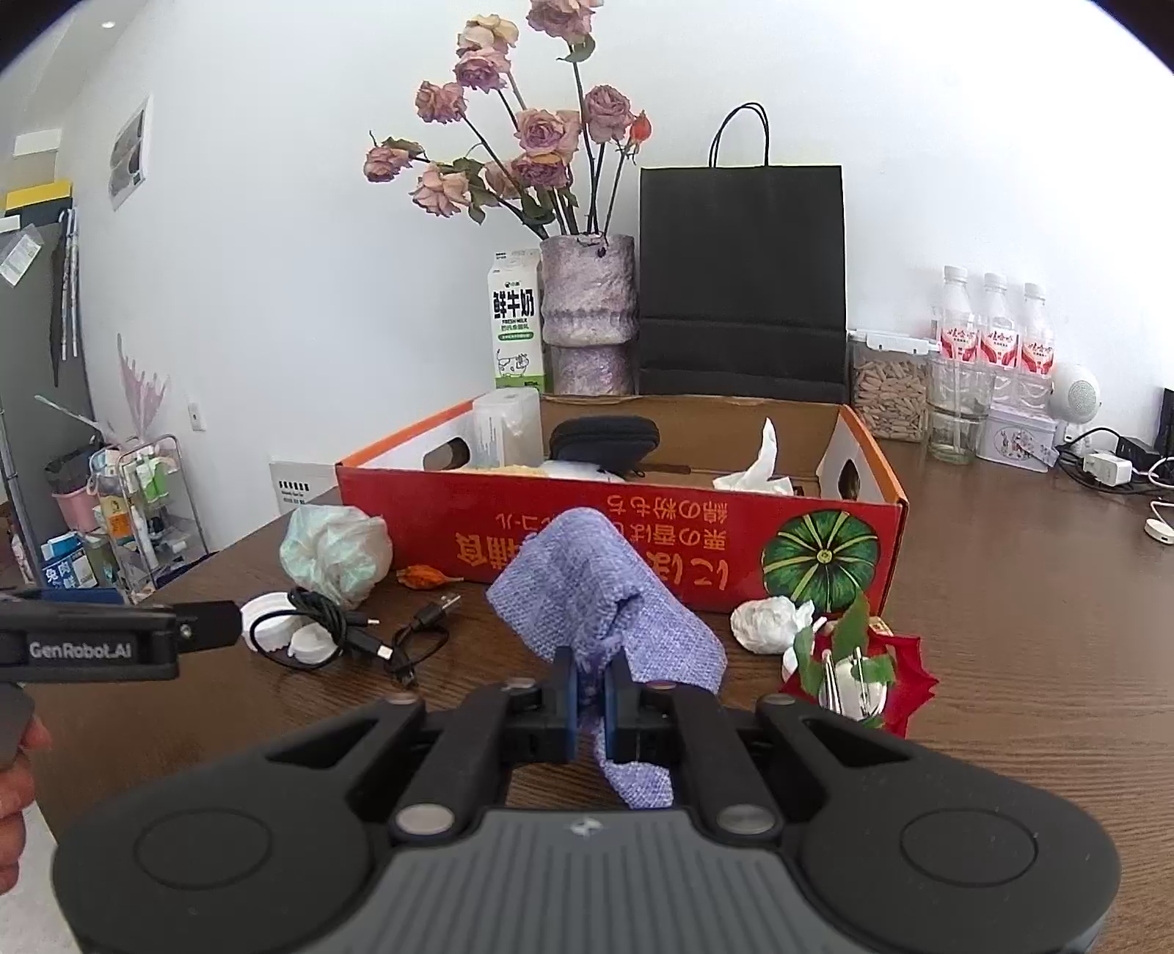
> Depth of the cardboard box at column 723, row 548 from the viewer?
(a) 10.4 centimetres
(b) 16.6 centimetres
(c) 26.5 centimetres
(c) 26.5 centimetres
> The white tissue at column 768, row 627 width?
(a) 5.9 centimetres
(b) 2.7 centimetres
(c) 1.2 centimetres
(b) 2.7 centimetres
